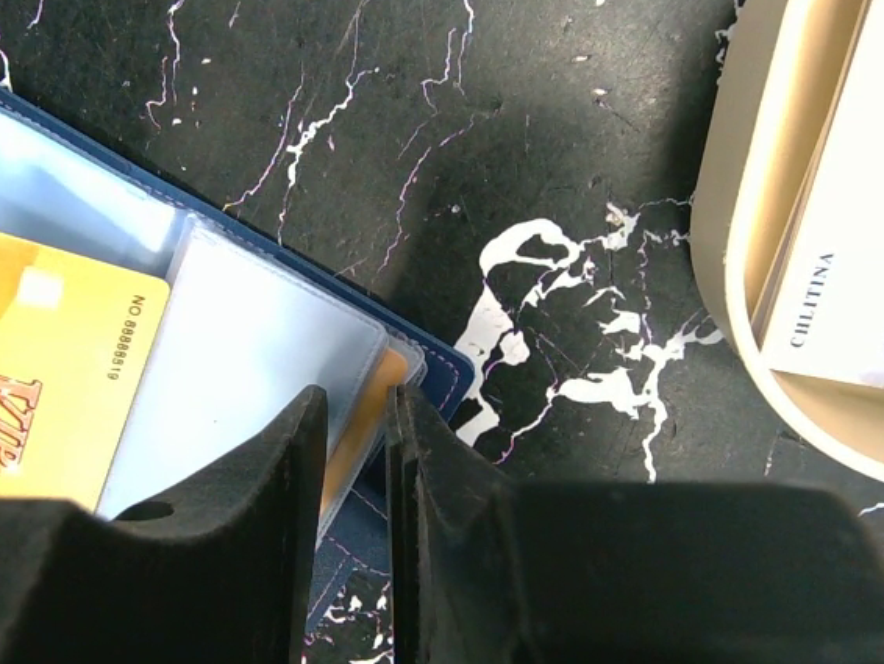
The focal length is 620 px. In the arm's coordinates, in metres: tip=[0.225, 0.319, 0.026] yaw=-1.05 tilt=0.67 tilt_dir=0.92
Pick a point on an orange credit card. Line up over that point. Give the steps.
Orange credit card: pixel (16, 413)
Going straight down, the gripper lands at: (356, 395)
Gap right in the image ≈ -0.082 m
Gap up in the image ≈ -0.006 m
Image right, in the arm's axes = (cos(yaw), sin(yaw)) = (cos(-1.05), sin(-1.05)) = (0.498, -0.867)
Image up, in the arm's axes = (-sin(yaw), cos(yaw)) = (0.867, 0.498)
Move = gap right * image right + gap up * image up = -0.082 * (0.498, -0.867) + (-0.006) * (0.867, 0.498) = (-0.046, 0.068) m
Target = tip + move = (0.225, 0.319) + (-0.046, 0.068) = (0.179, 0.387) m
Distance to move = sqrt((-0.046)^2 + 0.068^2) = 0.082 m
Lined up to begin with (within 0.02 m)? 0.082 >= 0.02, so no
